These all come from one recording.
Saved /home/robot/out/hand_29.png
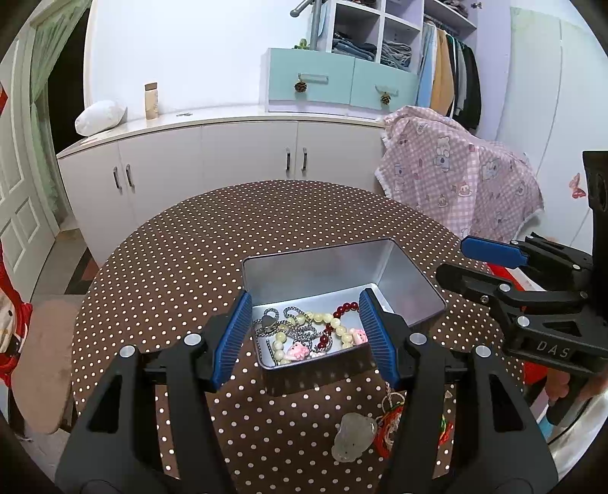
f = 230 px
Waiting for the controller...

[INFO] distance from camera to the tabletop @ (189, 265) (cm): 25.3
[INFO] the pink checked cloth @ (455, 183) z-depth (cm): 69.2
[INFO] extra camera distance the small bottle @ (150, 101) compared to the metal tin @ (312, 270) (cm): 64.3
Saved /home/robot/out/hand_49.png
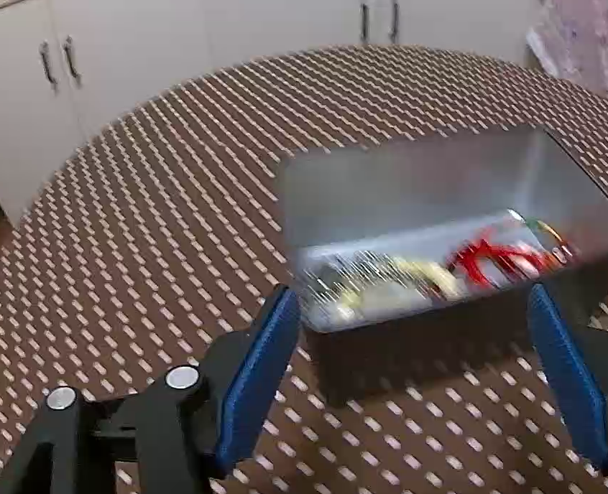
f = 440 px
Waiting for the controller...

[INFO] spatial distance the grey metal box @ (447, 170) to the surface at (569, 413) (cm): 16.3
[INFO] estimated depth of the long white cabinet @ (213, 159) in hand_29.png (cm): 83.9
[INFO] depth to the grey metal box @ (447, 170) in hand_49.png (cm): 21.7
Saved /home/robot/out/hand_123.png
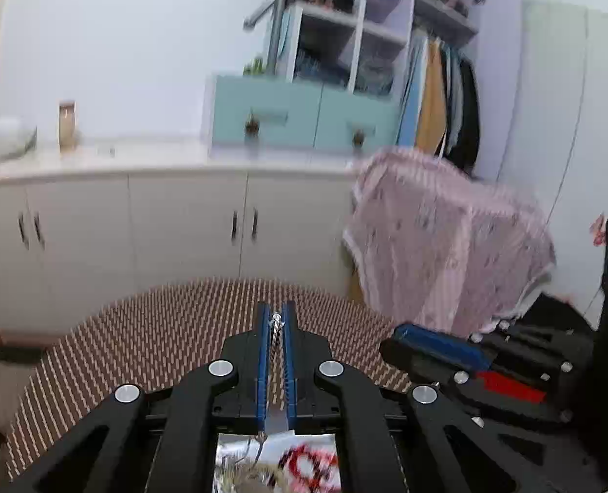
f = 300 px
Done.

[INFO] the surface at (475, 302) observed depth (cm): 92.6
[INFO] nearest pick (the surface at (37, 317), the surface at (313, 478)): surface at (313, 478)
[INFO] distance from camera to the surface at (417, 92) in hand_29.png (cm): 92.7
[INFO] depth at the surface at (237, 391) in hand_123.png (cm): 7.2
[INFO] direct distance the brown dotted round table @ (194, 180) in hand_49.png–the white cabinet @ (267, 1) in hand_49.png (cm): 69.5
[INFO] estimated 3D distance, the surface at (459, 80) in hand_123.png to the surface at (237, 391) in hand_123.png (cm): 145.8
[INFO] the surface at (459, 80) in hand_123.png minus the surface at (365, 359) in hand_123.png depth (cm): 68.5
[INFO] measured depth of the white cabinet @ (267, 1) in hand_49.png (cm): 82.7
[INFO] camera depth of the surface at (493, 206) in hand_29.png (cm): 73.4
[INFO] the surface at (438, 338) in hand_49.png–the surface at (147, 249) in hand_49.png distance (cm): 18.1
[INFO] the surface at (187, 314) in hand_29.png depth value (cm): 20.0
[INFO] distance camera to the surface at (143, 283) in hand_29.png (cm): 21.9
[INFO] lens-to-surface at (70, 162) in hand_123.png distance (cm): 75.6
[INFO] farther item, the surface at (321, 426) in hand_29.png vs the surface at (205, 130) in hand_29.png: surface at (205, 130) in hand_29.png
